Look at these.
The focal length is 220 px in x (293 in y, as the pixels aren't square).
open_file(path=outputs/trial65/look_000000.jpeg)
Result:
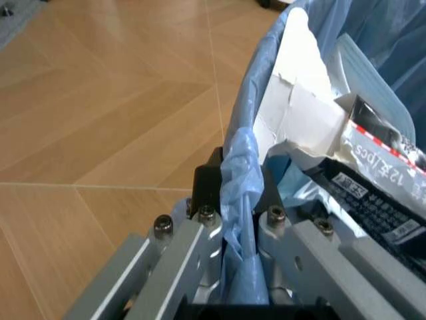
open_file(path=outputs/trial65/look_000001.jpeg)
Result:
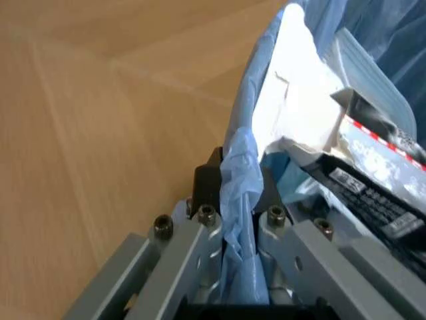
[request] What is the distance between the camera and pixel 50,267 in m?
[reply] Approx. 0.346 m
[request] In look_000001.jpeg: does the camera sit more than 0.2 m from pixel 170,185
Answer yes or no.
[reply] Yes
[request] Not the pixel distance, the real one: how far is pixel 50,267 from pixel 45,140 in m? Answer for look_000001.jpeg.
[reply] Approx. 0.190 m
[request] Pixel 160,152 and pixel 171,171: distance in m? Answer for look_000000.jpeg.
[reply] Approx. 0.060 m
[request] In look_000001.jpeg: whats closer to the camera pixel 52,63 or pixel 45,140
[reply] Pixel 45,140
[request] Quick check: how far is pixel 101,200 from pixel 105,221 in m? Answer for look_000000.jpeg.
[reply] Approx. 0.047 m
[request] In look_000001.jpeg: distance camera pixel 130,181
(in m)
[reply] Approx. 0.418 m
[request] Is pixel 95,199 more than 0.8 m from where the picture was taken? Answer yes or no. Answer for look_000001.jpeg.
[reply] No
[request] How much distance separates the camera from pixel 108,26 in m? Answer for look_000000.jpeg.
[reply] Approx. 0.984 m
